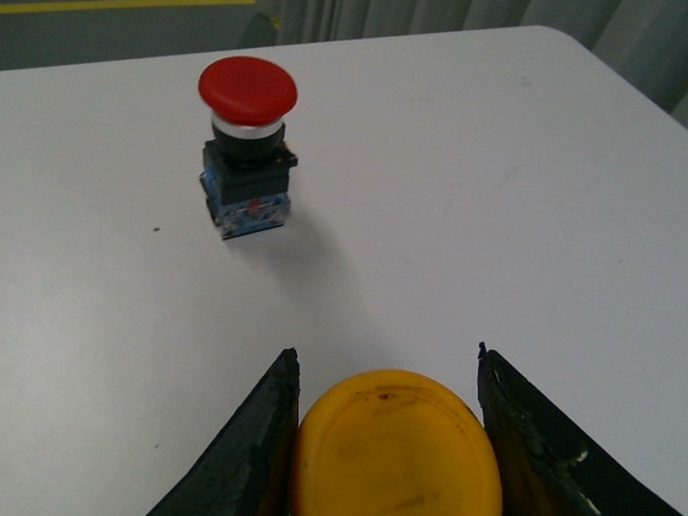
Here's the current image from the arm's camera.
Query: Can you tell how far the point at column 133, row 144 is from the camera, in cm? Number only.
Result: 26.0
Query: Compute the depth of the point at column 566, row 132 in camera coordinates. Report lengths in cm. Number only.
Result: 35.8
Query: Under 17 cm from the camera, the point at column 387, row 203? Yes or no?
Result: no
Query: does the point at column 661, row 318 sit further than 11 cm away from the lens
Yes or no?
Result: yes
